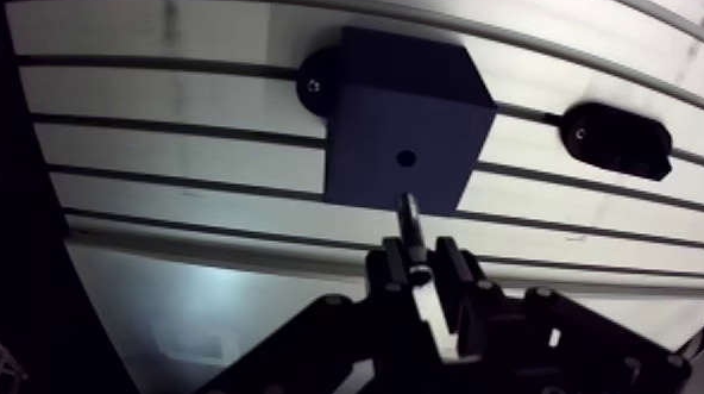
Question: What is the depth value of the spot at pixel column 680, row 50? Answer in cm.
Answer: It's roughly 24.6 centimeters from the lens.

Question: What is the depth value of the spot at pixel column 597, row 170? Answer in cm.
Answer: It's roughly 32.3 centimeters from the lens.

Question: What is the depth value of the spot at pixel column 349, row 145? Answer in cm.
Answer: It's roughly 22.1 centimeters from the lens.

Question: What is the depth value of the spot at pixel column 306, row 200? Answer in cm.
Answer: It's roughly 34.4 centimeters from the lens.

Question: What is the depth value of the spot at pixel column 114, row 342? Answer in cm.
Answer: It's roughly 48.4 centimeters from the lens.

Question: What is the depth value of the spot at pixel column 699, row 223? Answer in cm.
Answer: It's roughly 36.6 centimeters from the lens.

Question: I'm checking: the spot at pixel column 171, row 361 further than 70 centimeters from the camera?
Answer: nope

